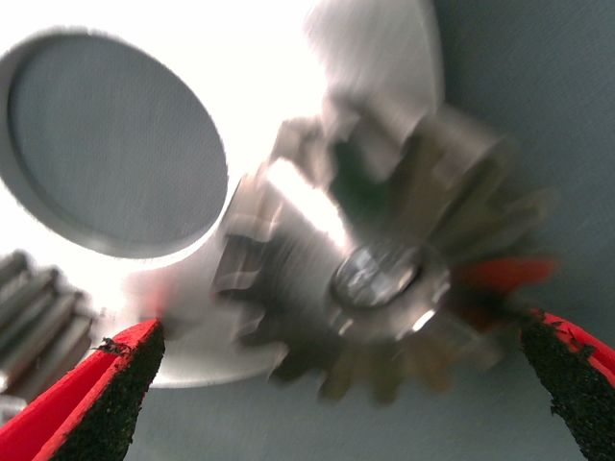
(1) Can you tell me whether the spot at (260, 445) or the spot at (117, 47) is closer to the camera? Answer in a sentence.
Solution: In the depth comparison of the spot at (260, 445) and the spot at (117, 47), the closer one is the spot at (117, 47).
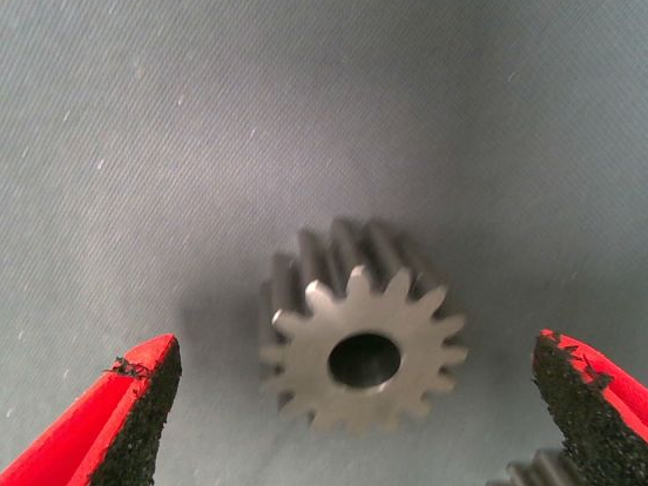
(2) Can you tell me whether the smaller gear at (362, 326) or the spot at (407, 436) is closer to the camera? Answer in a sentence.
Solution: In the depth comparison of the smaller gear at (362, 326) and the spot at (407, 436), the closer one is the smaller gear at (362, 326).
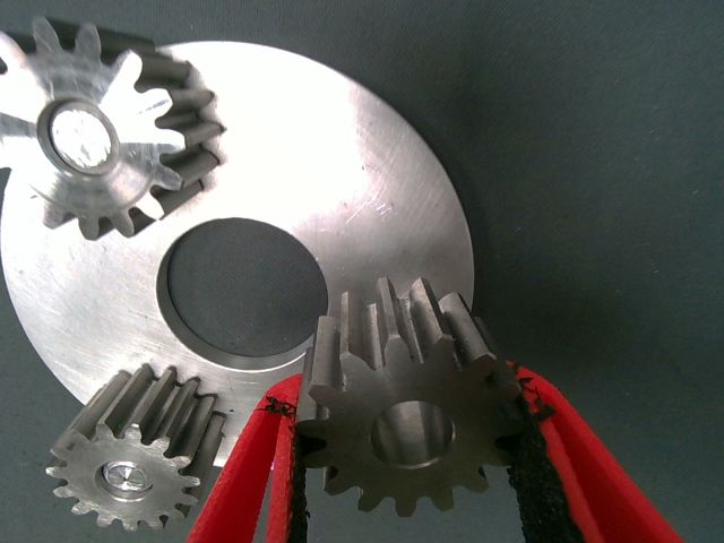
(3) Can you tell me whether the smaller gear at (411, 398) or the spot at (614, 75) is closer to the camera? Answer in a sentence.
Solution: In the depth comparison of the smaller gear at (411, 398) and the spot at (614, 75), the closer one is the smaller gear at (411, 398).
